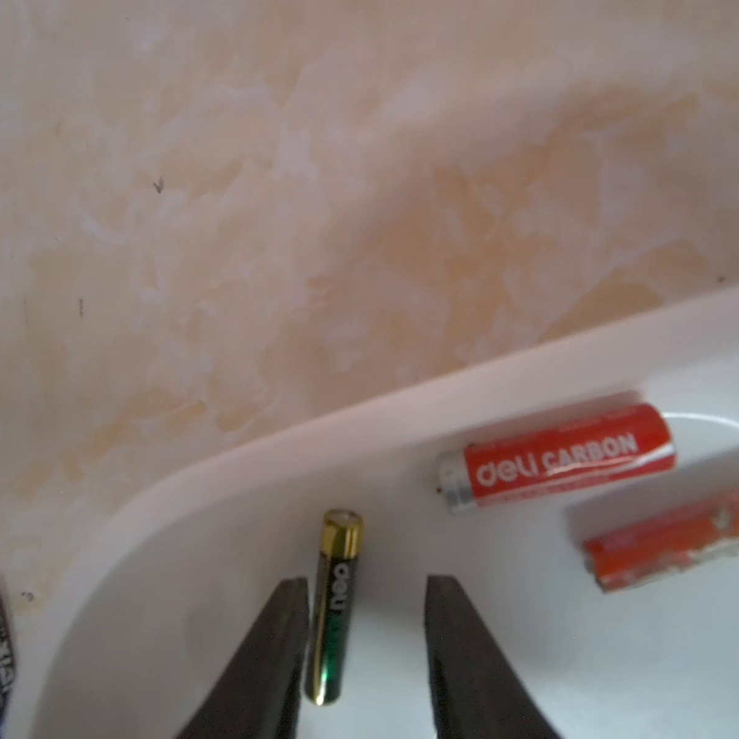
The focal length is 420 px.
To center the gripper's aim on the black-and-gold battery located at (335, 600), which vertical direction in the camera picture? Reply in plain English.
Go down.

To center the gripper's aim on the red battery located at (558, 458), which vertical direction in the camera picture? Reply in plain English.
Go up.

To center the gripper's aim on the orange battery located at (700, 533), which vertical direction in the camera picture? Reply in plain English.
Go up.

Which direction, left or right, aligns the end effector with the orange battery located at (700, 533)? Reply in plain English.
Hmm, right.

Tell me whether the red battery located at (558, 458) is left or right of the end effector. Reply in plain English.
Easy: right.

Given the gripper's current pointing direction, how far ahead of the fingertips is the red battery located at (558, 458)? Reply in plain English.
1.2 cm more.

